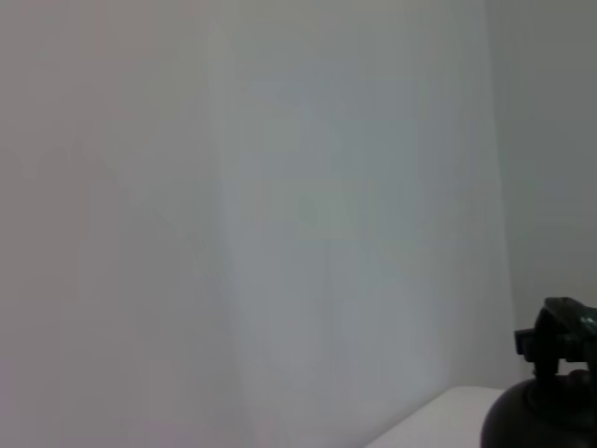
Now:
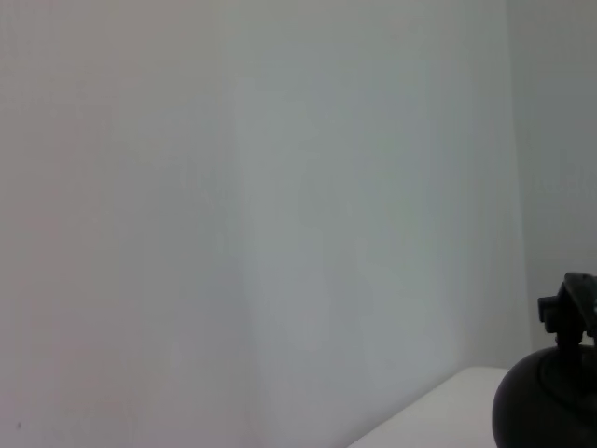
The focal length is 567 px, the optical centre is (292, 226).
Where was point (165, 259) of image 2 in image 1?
[147, 283]
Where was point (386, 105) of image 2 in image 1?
[368, 129]
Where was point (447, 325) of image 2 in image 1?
[432, 345]
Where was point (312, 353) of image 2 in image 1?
[296, 375]
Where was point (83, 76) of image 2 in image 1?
[66, 106]
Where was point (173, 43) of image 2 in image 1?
[156, 73]
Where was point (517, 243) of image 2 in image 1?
[501, 262]
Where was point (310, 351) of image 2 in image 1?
[293, 373]
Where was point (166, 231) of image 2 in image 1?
[148, 257]
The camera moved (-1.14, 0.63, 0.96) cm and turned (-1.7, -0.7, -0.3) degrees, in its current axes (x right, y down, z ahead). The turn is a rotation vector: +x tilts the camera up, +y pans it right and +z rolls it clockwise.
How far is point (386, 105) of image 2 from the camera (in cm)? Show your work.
In image 1: (368, 129)
Lens distortion: small
Without the rotation = (368, 129) rotated by (1.7, 0.7, 0.3) degrees = (376, 112)
Shift in x = 376 - 386 = -10 px
Pixels from centre = 376 - 292 = 84 px
Depth = (focal length * move right - pixels from centre * move ahead) / shift = (567 * (-1.14) - 84 * 0.96) / (-10) = (-646.38 - 80.64) / (-10) = -727.02 / (-10) = 72.7 cm
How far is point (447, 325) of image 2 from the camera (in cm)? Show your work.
In image 1: (432, 345)
Lens distortion: small
Without the rotation = (432, 345) rotated by (1.7, 0.7, 0.3) degrees = (438, 329)
Shift in x = 438 - 447 = -9 px, too small to triangulate
Depth by eye ≈ 83.9 cm
